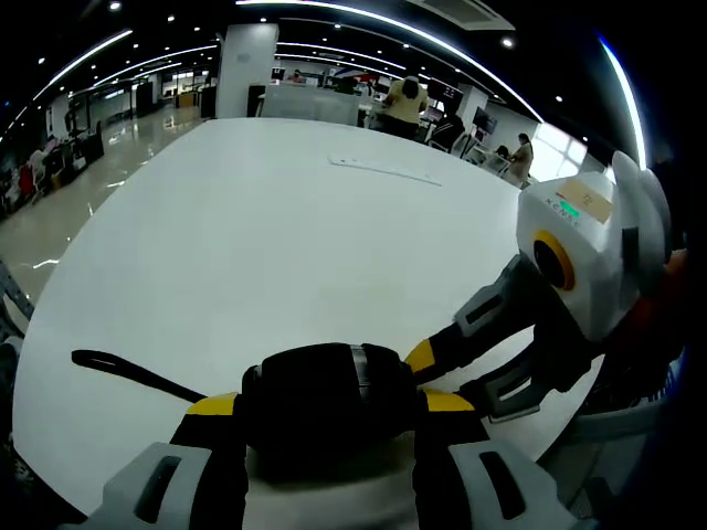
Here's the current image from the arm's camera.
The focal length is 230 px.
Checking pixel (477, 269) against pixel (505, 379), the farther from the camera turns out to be pixel (477, 269).
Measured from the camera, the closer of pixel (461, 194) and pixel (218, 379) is pixel (218, 379).
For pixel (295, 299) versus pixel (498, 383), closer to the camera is pixel (498, 383).
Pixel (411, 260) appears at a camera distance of 261 millimetres.
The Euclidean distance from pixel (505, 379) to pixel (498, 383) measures 5 millimetres.
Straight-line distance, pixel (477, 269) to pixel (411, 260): 104 millimetres.
